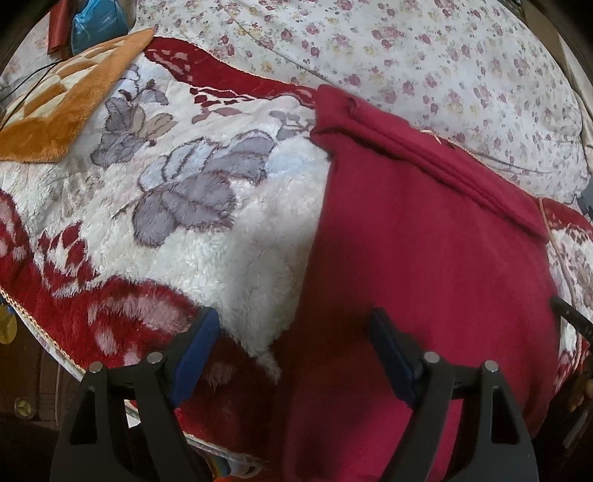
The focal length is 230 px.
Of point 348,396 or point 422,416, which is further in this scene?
point 348,396

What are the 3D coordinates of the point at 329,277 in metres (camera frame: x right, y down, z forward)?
(0.021, 0.017, 0.128)

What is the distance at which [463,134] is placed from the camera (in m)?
0.348

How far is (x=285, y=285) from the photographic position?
0.132 metres

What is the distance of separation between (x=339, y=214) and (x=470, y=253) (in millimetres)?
127

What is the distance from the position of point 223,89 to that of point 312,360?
0.413m

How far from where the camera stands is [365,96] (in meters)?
0.356

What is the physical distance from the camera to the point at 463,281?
0.461ft

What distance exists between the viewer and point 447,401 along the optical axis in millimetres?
45

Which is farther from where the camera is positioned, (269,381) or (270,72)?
(270,72)

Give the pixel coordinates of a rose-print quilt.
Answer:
(426, 66)

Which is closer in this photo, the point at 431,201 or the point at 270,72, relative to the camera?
the point at 431,201

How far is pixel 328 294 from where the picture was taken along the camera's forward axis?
124 millimetres

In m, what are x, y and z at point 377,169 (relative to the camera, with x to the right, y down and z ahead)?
(0.074, -0.069, 0.183)

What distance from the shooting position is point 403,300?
0.413 feet

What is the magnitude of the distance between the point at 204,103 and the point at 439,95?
450mm

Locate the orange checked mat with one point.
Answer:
(62, 111)

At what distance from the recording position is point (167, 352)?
0.071m

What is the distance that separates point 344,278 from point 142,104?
0.340m
